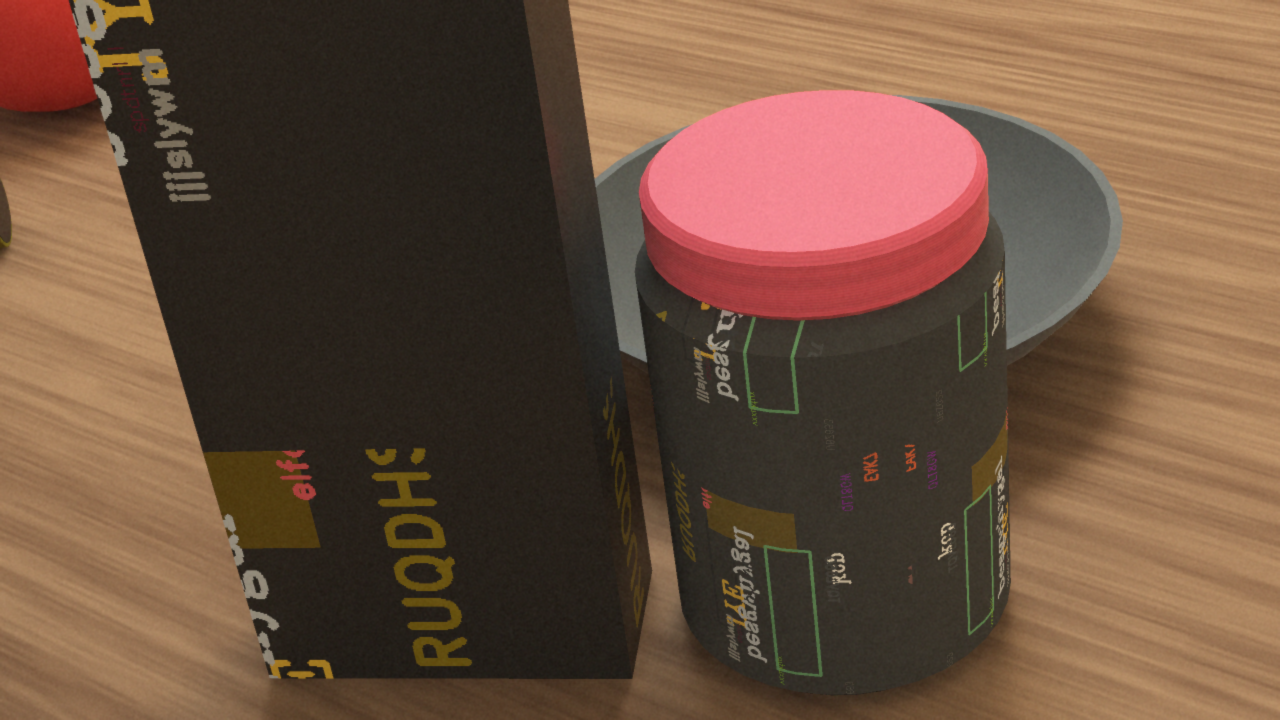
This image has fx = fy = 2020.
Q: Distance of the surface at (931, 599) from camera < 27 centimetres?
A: No
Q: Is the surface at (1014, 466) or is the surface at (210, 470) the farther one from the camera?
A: I'd go with the surface at (1014, 466).
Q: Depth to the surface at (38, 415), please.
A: I'd say 55.8 centimetres.
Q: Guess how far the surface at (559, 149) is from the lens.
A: It's about 37.9 centimetres away.
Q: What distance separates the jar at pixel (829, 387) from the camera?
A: The jar at pixel (829, 387) sits about 37.8 centimetres away.
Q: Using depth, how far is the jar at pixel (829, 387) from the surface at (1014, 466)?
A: About 12.5 centimetres apart.
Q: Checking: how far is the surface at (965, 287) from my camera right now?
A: The depth is 38.4 centimetres.
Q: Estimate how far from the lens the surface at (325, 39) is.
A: About 36.1 centimetres.
